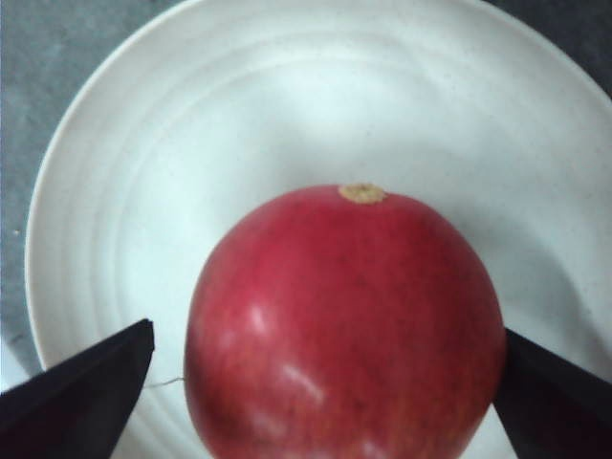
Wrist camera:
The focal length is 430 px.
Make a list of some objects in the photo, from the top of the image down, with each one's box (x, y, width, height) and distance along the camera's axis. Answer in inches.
- white plate: [27, 0, 585, 459]; 5.4 in
- red pomegranate: [185, 185, 321, 274]; 3.2 in

